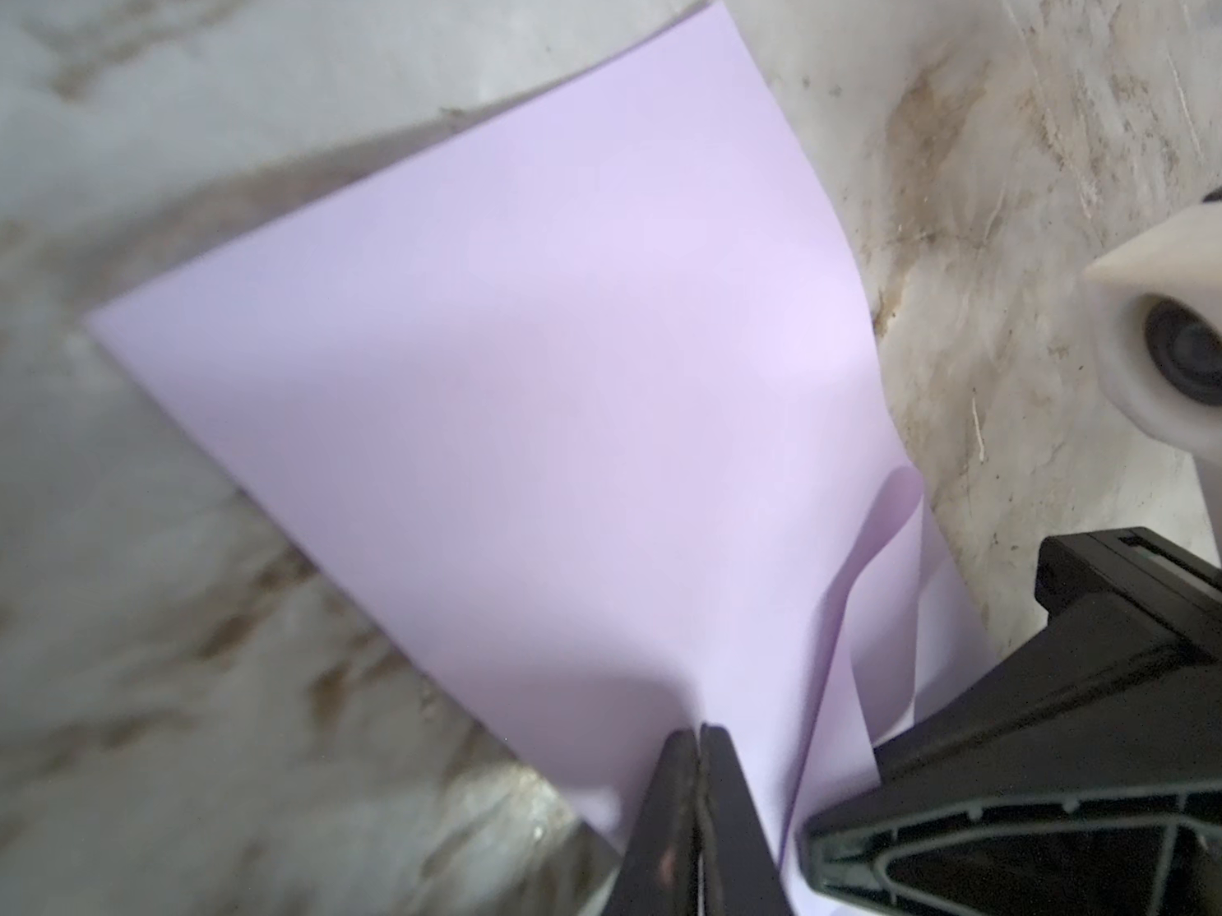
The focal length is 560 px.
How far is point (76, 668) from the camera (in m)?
0.05
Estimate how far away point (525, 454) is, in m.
0.08
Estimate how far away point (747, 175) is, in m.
0.10
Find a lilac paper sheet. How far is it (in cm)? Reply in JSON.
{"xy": [527, 372], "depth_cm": 7.8}
